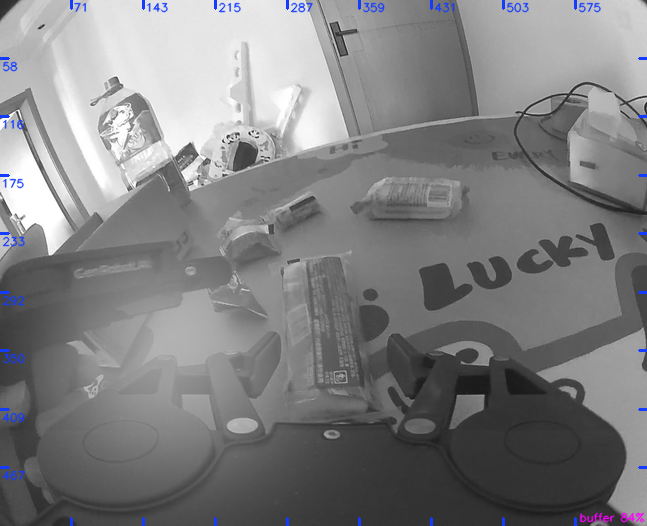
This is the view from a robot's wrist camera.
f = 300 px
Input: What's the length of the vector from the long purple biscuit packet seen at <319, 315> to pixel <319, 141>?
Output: About 76.1 inches
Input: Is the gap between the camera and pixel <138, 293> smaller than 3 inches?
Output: No
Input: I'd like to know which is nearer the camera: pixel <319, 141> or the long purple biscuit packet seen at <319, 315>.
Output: The long purple biscuit packet seen at <319, 315>
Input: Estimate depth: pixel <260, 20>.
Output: About 53.2 inches
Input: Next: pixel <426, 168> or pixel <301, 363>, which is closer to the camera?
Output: Pixel <301, 363>
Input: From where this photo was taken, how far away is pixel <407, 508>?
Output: About 1.4 inches
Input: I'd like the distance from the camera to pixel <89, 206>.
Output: About 83.3 inches
